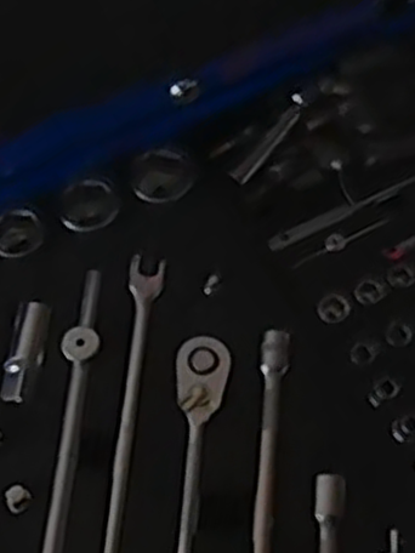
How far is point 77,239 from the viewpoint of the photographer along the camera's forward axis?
569 millimetres

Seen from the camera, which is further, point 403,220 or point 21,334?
point 403,220

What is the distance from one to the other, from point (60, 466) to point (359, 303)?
8.22 inches

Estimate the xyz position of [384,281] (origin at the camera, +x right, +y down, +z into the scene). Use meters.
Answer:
(0.112, 0.004, 0.565)

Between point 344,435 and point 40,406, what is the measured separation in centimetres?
18.0

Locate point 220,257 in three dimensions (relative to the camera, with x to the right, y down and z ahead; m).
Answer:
(0.008, -0.012, 0.566)

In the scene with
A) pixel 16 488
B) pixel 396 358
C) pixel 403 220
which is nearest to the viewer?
pixel 16 488

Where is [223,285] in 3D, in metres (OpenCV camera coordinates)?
(0.010, 0.006, 0.559)

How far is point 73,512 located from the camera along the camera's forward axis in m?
0.49

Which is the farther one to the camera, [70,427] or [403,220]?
[403,220]

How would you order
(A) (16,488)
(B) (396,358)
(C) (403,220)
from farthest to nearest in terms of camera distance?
1. (C) (403,220)
2. (B) (396,358)
3. (A) (16,488)

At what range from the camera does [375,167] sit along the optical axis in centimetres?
61.8

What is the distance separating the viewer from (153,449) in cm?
51.1

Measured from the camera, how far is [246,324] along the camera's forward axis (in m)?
0.55

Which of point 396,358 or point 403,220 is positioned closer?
point 396,358

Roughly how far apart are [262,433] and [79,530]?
12.1 centimetres

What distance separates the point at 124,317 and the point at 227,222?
0.09 metres

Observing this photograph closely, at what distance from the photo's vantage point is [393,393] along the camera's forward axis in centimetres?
52.1

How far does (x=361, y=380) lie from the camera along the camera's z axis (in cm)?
52.8

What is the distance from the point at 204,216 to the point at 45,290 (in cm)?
11.3

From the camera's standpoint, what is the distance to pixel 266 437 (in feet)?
1.70

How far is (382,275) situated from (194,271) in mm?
120

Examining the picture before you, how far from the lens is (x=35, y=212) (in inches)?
22.35
